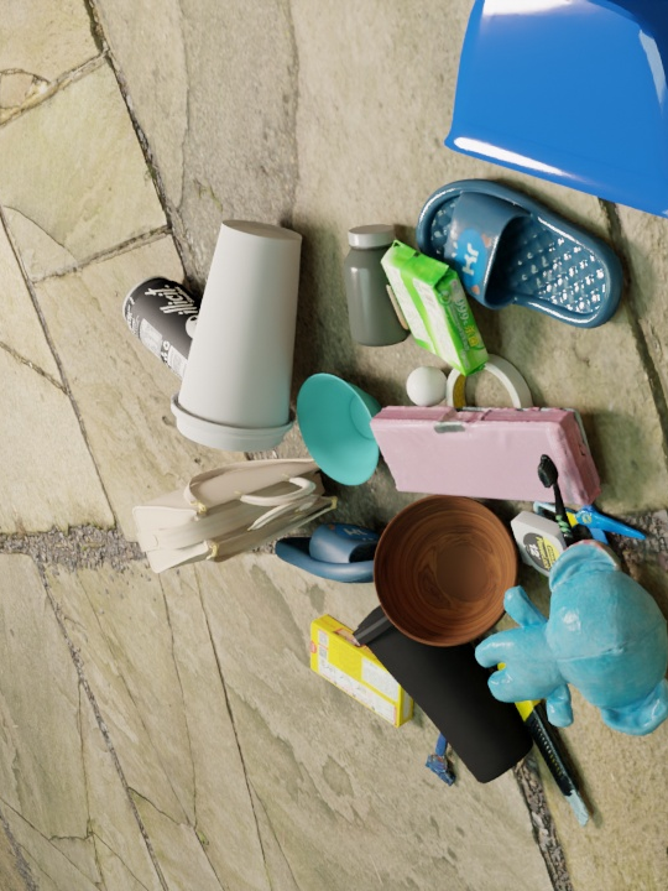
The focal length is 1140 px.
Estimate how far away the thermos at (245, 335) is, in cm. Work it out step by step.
Opposite edges: (244, 220), (229, 451)
Physical span across the view ≈ 24.2 cm
Span in pixels = √((244 - 229)² + (451 - 220)²) = 231 px
Depth = focal length · physical span / span in pixels = 1140 · 24.2 / 231 = 119.4 cm
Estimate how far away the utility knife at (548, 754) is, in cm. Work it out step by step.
Opposite edges: (526, 701), (588, 824)
Physical span across the view ≈ 14.3 cm
Span in pixels = √((588 - 526)² + (824 - 701)²) = 138 px
Depth = focal length · physical span / span in pixels = 1140 · 14.3 / 138 = 118.1 cm
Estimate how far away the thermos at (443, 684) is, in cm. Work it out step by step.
Opposite edges: (378, 607), (511, 769)
Physical span across the view ≈ 22.1 cm
Span in pixels = √((511 - 378)² + (769 - 607)²) = 210 px
Depth = focal length · physical span / span in pixels = 1140 · 22.1 / 210 = 120.0 cm
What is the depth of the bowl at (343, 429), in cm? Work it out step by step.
Opposite edges: (338, 377), (338, 483)
Physical span across the view ≈ 11.1 cm
Span in pixels = 483 - 377 = 106 px
Depth = focal length · physical span / span in pixels = 1140 · 11.1 / 106 = 119.4 cm
